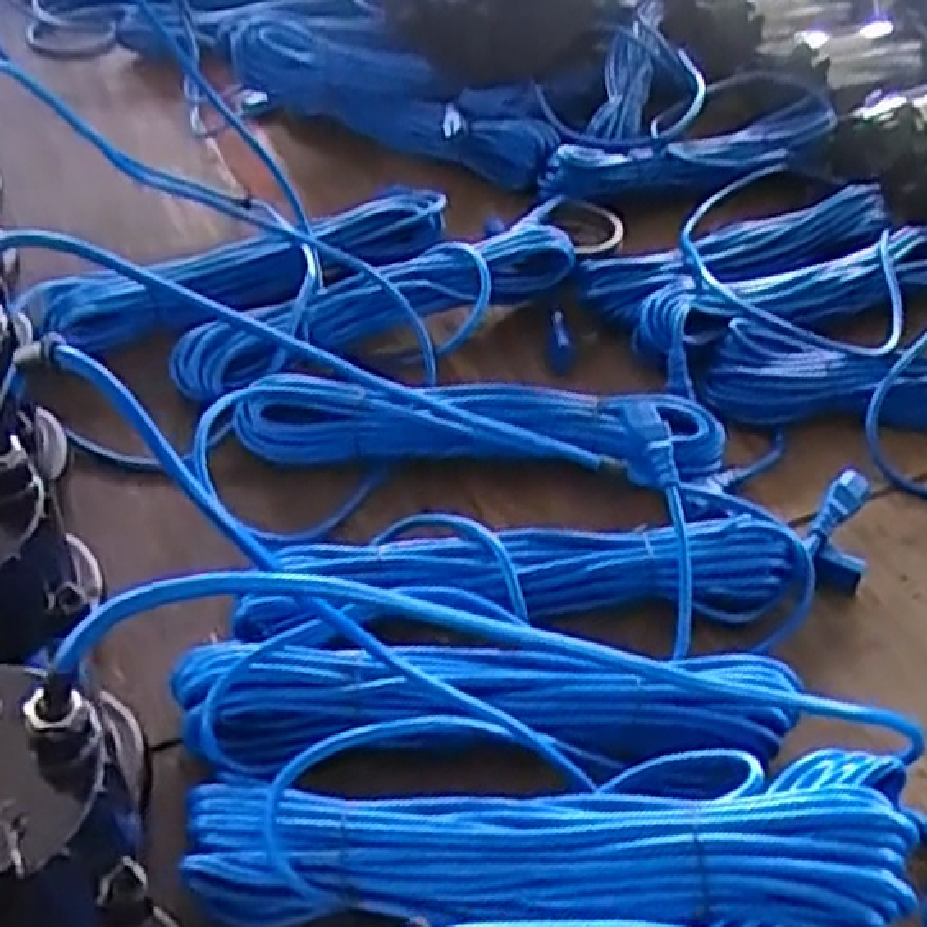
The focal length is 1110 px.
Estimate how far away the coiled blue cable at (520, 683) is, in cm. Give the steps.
Edge pixels: (173, 699), (797, 719)
Real span ~ 34.6 cm
Span in pixels = sqrt((797 - 173)**2 + (719 - 699)**2) = 624 px
Distance = focal length * real span / span in pixels = 1110 * 34.6 / 624 = 61.5 cm
